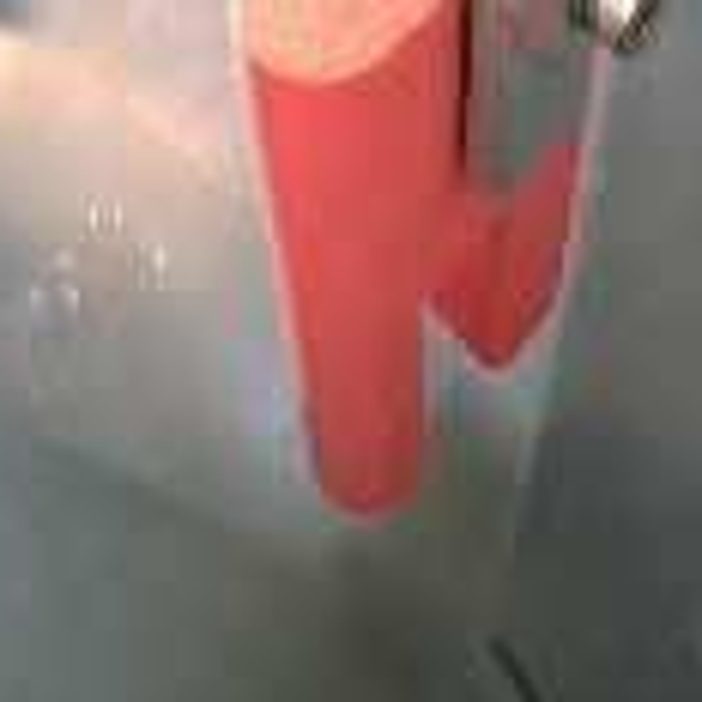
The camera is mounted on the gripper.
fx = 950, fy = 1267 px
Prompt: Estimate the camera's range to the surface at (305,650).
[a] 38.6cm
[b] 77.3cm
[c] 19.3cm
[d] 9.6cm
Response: c

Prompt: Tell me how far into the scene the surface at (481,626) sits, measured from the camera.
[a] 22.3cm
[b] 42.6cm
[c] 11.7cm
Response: a

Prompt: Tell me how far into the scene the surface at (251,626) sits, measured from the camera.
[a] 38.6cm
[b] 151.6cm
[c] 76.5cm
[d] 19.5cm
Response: d

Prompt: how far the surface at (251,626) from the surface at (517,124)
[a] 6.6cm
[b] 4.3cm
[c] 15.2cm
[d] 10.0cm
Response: d

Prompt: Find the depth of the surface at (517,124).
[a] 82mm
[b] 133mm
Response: b

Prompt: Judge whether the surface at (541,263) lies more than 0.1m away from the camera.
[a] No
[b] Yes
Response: b

